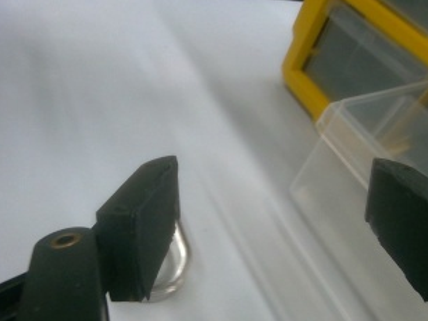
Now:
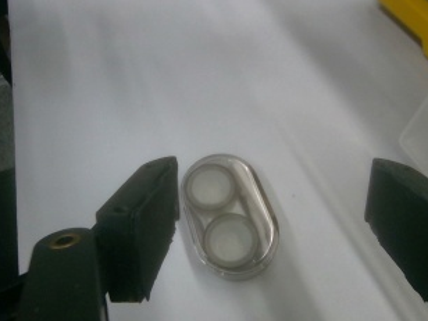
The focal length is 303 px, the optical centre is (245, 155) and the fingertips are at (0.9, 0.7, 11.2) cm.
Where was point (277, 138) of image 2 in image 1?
[195, 179]
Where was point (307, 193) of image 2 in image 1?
[217, 227]
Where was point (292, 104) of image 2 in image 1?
[210, 153]
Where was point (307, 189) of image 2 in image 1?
[217, 224]
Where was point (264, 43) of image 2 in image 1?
[191, 99]
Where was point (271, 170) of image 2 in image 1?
[187, 206]
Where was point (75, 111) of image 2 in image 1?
out of view
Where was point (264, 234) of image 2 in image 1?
[178, 259]
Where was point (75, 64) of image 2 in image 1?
[0, 89]
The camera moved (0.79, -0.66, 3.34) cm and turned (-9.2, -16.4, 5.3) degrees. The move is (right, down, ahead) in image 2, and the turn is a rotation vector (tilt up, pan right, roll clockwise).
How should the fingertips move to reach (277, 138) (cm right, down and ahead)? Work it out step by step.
Same point in image 1: (195, 179)
Lens distortion: small
With the camera's turn undone = (195, 179) rotated by (9.2, 16.4, -5.3) degrees = (283, 130)
Parallax in y = 130 - 138 = -8 px, too small to triangulate
Estimated depth: about 19.2 cm
Right of the camera = (x - centre x) * depth / focal length = (277 - 245) * 19.2 / 303 = 2.0 cm
Down from the camera = (y - centre y) * depth / focal length = (138 - 155) * 19.2 / 303 = -1.1 cm
Offset = (right, down, depth) - fingertips = (2.0, -1.1, 19.2) - (0.9, 0.7, 11.2) = (1.1, -1.8, 8.0) cm
Between the fingers? no
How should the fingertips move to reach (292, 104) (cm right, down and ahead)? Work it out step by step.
Same point in image 1: (210, 153)
Lens distortion: small
With the camera's turn undone = (210, 153) rotated by (9.2, 16.4, -5.3) degrees = (295, 103)
Parallax in x = 295 - 292 = 3 px, too small to triangulate
Estimated depth: about 20.7 cm
Right of the camera = (x - centre x) * depth / focal length = (292 - 245) * 20.7 / 303 = 3.2 cm
Down from the camera = (y - centre y) * depth / focal length = (104 - 155) * 20.7 / 303 = -3.5 cm
Offset = (right, down, depth) - fingertips = (3.2, -3.5, 20.7) - (0.9, 0.7, 11.2) = (2.3, -4.2, 9.5) cm
Between the fingers? no
